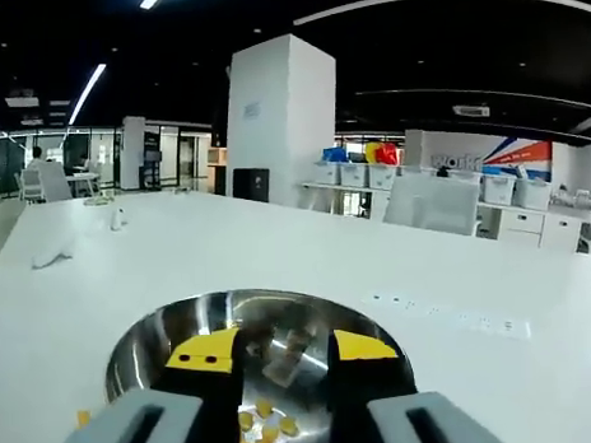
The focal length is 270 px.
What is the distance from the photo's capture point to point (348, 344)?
9.2cm

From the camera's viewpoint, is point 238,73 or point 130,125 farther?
point 130,125

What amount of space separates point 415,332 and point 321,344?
0.658ft

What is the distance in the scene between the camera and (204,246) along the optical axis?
656mm

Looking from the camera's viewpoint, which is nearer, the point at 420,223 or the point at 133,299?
the point at 133,299

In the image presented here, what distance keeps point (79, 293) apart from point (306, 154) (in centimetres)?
295.8

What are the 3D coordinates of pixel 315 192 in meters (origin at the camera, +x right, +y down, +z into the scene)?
(0.237, -0.340, 3.188)

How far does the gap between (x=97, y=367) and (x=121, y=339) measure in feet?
0.414

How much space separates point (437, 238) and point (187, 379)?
892 mm

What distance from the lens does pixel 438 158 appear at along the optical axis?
7632mm

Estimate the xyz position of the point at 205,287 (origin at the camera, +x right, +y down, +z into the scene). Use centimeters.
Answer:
(-15.5, 11.6, 44.2)

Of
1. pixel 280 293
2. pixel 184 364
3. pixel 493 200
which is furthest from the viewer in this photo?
pixel 493 200

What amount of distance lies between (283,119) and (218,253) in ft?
8.269

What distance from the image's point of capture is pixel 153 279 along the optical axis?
1.446 ft

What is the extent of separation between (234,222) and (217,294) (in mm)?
705

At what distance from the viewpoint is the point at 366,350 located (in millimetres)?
86

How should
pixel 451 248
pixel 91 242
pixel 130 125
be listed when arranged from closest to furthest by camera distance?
pixel 91 242, pixel 451 248, pixel 130 125

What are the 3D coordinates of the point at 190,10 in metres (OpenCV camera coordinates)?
(-1.156, -2.331, 2.129)

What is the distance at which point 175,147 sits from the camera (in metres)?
5.694

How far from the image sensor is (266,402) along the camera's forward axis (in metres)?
0.178

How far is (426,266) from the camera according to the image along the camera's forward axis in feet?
1.857

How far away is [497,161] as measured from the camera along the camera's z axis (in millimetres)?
6307

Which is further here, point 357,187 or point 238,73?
point 238,73
